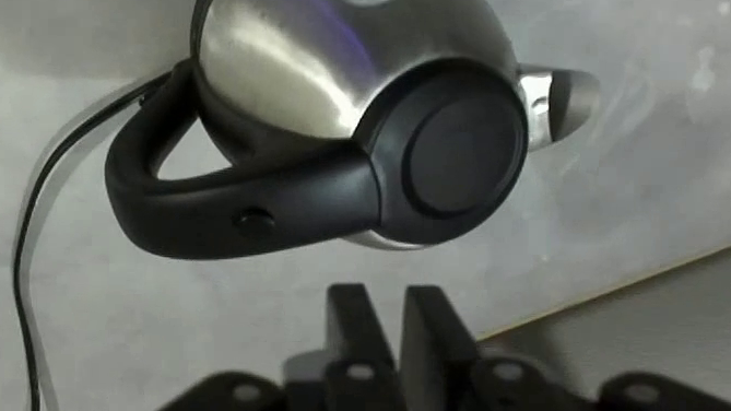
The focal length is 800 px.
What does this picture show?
A shiny metal kettle with a black lid and handle sits on a pale grey surface, with a dark cord to the left and gripper fingers at the bottom.
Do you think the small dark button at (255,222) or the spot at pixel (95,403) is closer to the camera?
the small dark button at (255,222)
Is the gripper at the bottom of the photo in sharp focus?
No, it's blurry
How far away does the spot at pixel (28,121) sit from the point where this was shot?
0.508 metres
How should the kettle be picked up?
By its handle, keeping it upright
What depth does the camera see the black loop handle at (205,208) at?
0.322 metres
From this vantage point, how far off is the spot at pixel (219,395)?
0.116 metres
